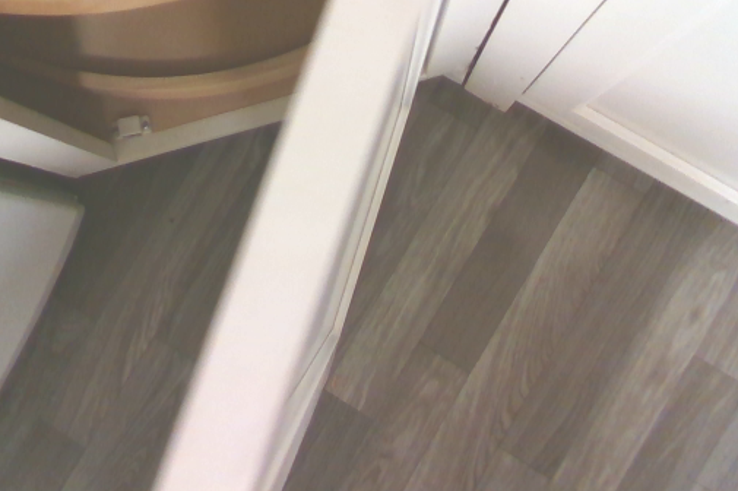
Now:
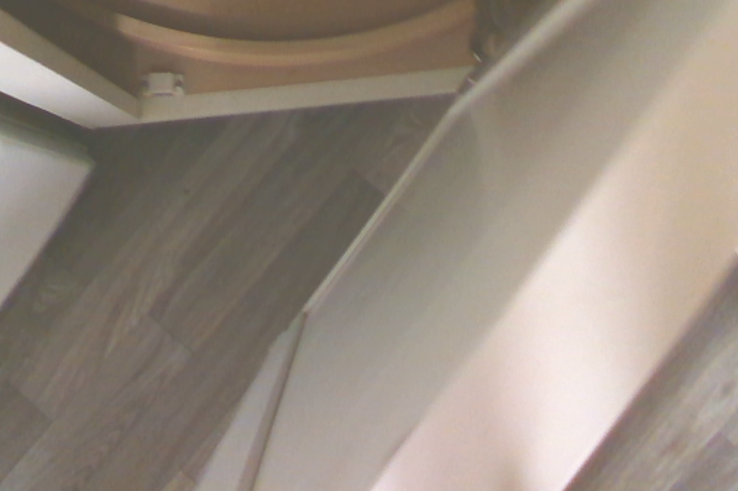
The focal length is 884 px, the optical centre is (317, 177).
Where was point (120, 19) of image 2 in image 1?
[83, 76]
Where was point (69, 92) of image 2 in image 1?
[45, 146]
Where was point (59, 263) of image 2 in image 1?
[69, 304]
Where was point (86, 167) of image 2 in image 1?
[75, 211]
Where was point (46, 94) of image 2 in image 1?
[26, 150]
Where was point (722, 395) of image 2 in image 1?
[690, 321]
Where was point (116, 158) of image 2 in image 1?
[104, 201]
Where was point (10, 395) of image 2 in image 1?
[45, 431]
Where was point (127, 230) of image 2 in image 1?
[125, 264]
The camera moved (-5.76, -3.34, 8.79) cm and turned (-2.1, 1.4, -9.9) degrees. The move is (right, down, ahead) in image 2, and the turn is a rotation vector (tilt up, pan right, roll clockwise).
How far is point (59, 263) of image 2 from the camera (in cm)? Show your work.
In image 1: (69, 304)
Lens distortion: small
Without the rotation = (69, 304) rotated by (2.1, -1.4, 9.9) degrees = (31, 226)
Parallax in y = 226 − 263 = -37 px
Pixels from centre = 226 − 177 = 49 px
Depth = (focal length × move down − pixels from centre × move ahead) / parallax = (884 × (-3.34) − 49 × 8.79) / (-37) = (-2952.56 − 430.71) / (-37) = -3383.27 / (-37) = 91.4 cm
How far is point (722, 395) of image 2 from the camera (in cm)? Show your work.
In image 1: (690, 321)
Lens distortion: small
Without the rotation = (690, 321) rotated by (2.1, -1.4, 9.9) degrees = (636, 346)
Parallax in x = 636 − 722 = -86 px
Pixels from centre = 636 − 317 = 319 px
Depth = (focal length × move right − pixels from centre × move ahead) / parallax = (884 × (-5.76) − 319 × 8.79) / (-86) = (-5091.84 − 2804.01) / (-86) = -7895.85 / (-86) = 91.8 cm
